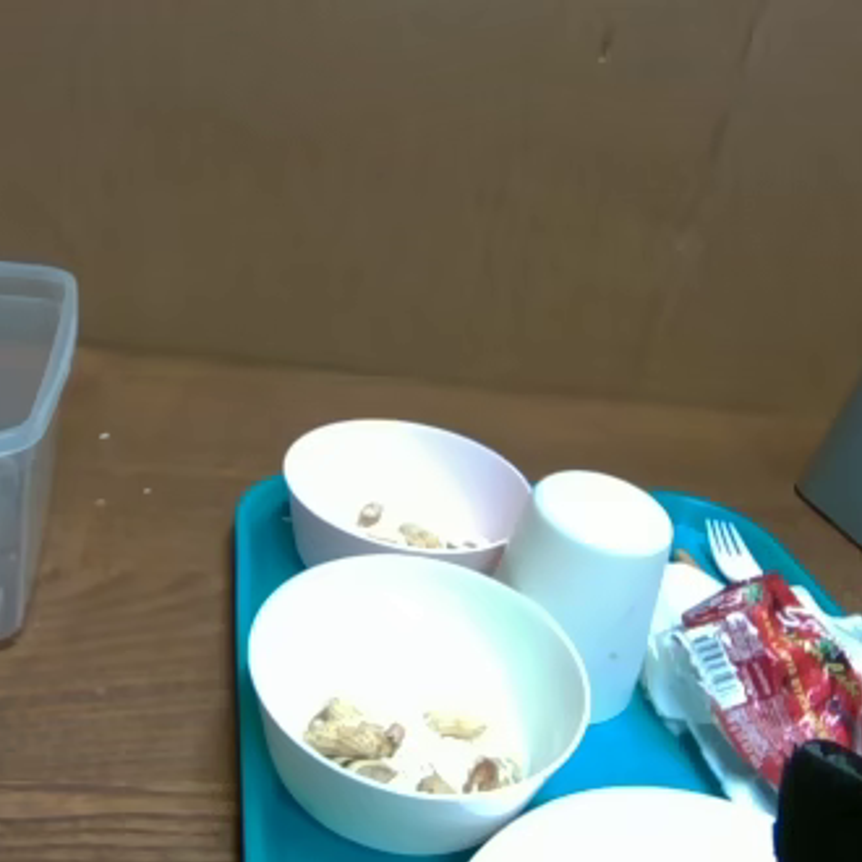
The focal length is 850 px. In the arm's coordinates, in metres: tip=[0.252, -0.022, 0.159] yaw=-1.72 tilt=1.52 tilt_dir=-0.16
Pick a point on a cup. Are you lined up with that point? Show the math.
Cup: at (589, 549)
Spot straight below the gripper: below the image
Gap right in the image ≈ 0.095 m
Gap up in the image ≈ 0.195 m
Image right, in the arm's axes = (cos(yaw), sin(yaw)) = (cos(-1.72), sin(-1.72)) = (-0.149, -0.989)
Image up, in the arm's axes = (-sin(yaw), cos(yaw)) = (0.989, -0.149)
Move = gap right * image right + gap up * image up = 0.095 * (-0.149, -0.989) + 0.195 * (0.989, -0.149) = (0.179, -0.123) m
Target = tip + move = (0.252, -0.022) + (0.179, -0.123) = (0.431, -0.145) m
Length of the move = sqrt(0.179^2 + (-0.123)^2) = 0.217 m
Lined up (within 0.02 m)? 0.217 >= 0.02, so no
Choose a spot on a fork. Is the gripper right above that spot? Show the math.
Fork: at (732, 560)
Spot straight below the gripper: below the image
Gap right in the image ≈ 0.225 m
Gap up in the image ≈ 0.316 m
Image right, in the arm's axes = (cos(yaw), sin(yaw)) = (cos(-1.72), sin(-1.72)) = (-0.149, -0.989)
Image up, in the arm's axes = (-sin(yaw), cos(yaw)) = (0.989, -0.149)
Move = gap right * image right + gap up * image up = 0.225 * (-0.149, -0.989) + 0.316 * (0.989, -0.149) = (0.279, -0.270) m
Target = tip + move = (0.252, -0.022) + (0.279, -0.270) = (0.531, -0.292) m
Length of the move = sqrt(0.279^2 + (-0.270)^2) = 0.388 m
Lined up (within 0.02 m)? 0.388 >= 0.02, so no
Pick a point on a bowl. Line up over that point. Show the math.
Bowl: at (390, 630)
Spot straight below the gripper: below the image
Gap right in the image ≈ 0.029 m
Gap up in the image ≈ 0.191 m
Image right, in the arm's axes = (cos(yaw), sin(yaw)) = (cos(-1.72), sin(-1.72)) = (-0.149, -0.989)
Image up, in the arm's axes = (-sin(yaw), cos(yaw)) = (0.989, -0.149)
Move = gap right * image right + gap up * image up = 0.029 * (-0.149, -0.989) + 0.191 * (0.989, -0.149) = (0.185, -0.057) m
Target = tip + move = (0.252, -0.022) + (0.185, -0.057) = (0.437, -0.079) m
Length of the move = sqrt(0.185^2 + (-0.057)^2) = 0.194 m
Lined up to begin with (within 0.02 m)? 0.194 >= 0.02, so no
